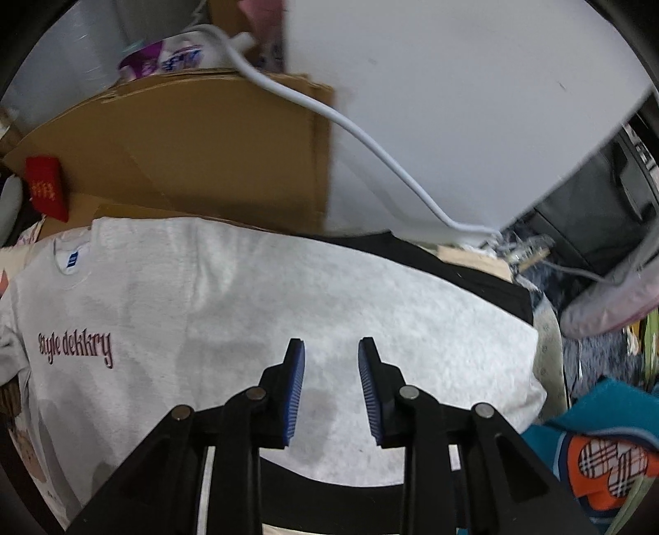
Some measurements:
Which has the larger distance to the camera, the spot at [348, 385] or the spot at [337, 96]?

the spot at [348, 385]

Which has the larger distance to the camera, the spot at [471, 133] or the spot at [120, 274]?

the spot at [120, 274]

Which has the larger distance to the camera, the spot at [139, 236] or the spot at [350, 82]?

the spot at [139, 236]

Has the spot at [345, 101] got more than 8.9 centimeters of space between it and the camera?

yes

How far is the spot at [120, 274] located from the spot at [471, 133]?

roughly 45.2 centimeters

